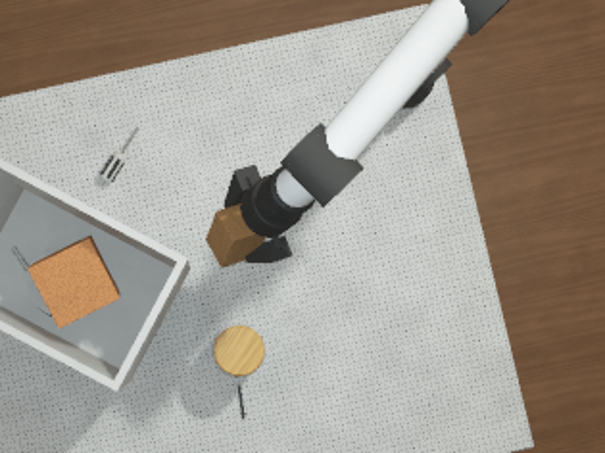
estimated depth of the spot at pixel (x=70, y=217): 1.41 metres
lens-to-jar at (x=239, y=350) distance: 1.30 metres
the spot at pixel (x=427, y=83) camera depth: 1.36 metres
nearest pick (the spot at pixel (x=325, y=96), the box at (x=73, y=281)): The box at (x=73, y=281)
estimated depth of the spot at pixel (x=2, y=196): 1.31 metres
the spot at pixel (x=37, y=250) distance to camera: 1.40 metres
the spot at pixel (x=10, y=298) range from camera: 1.38 metres
